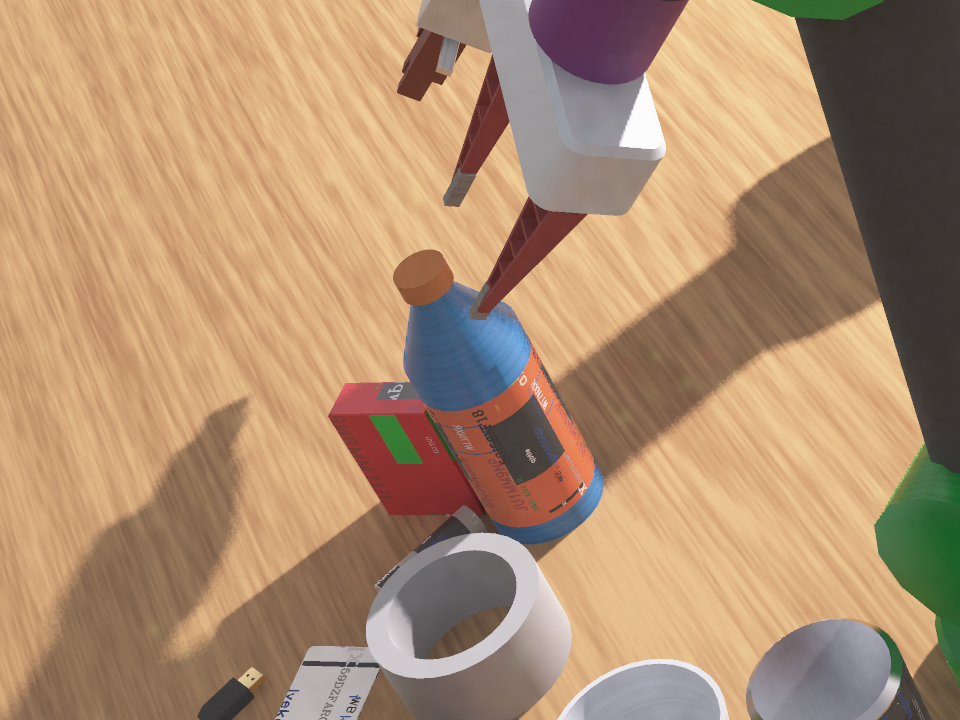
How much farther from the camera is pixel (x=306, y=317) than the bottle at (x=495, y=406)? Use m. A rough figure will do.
0.3 m
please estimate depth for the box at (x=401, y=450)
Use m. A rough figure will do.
1.5 m
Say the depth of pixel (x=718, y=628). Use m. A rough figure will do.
1.4 m
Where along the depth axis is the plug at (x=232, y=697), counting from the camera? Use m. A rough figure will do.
1.5 m
